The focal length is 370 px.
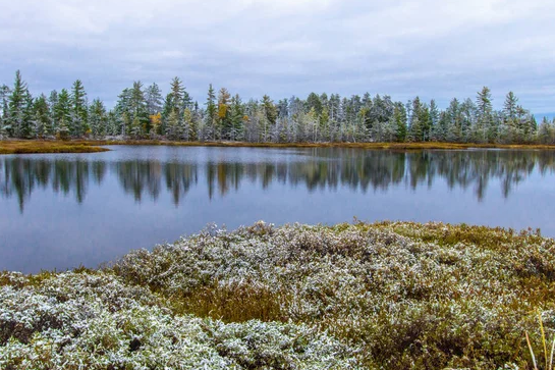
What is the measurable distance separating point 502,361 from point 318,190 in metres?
26.1

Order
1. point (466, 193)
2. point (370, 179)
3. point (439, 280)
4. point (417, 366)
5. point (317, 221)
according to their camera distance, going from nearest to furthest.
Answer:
point (417, 366) < point (439, 280) < point (317, 221) < point (466, 193) < point (370, 179)

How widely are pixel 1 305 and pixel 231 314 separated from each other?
418cm

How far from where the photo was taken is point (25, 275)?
1036cm

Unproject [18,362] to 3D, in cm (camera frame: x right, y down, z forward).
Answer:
(-322, 221, 455)

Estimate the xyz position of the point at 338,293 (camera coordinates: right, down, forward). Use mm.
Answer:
(1363, 2419, 8376)

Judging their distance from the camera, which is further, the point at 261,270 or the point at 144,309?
the point at 261,270

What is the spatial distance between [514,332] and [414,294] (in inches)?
132

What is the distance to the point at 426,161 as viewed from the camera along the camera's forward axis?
6010 centimetres

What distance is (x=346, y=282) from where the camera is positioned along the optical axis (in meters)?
9.03

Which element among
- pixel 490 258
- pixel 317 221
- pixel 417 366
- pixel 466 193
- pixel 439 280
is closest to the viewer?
pixel 417 366

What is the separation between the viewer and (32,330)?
5.87m

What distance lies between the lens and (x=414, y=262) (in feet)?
35.7

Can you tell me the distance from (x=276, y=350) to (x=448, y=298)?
434 centimetres

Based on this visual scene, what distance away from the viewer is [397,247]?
12.0 meters

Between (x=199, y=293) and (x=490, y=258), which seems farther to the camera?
(x=490, y=258)

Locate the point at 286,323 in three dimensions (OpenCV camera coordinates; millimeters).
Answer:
(165, 2541, 6830)

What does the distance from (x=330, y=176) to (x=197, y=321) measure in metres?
34.3

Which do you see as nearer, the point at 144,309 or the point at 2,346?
the point at 2,346

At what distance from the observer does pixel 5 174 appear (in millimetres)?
33223

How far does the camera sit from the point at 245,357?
5.37 m

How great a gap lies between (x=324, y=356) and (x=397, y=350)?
1180 mm

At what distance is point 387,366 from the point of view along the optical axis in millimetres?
5566
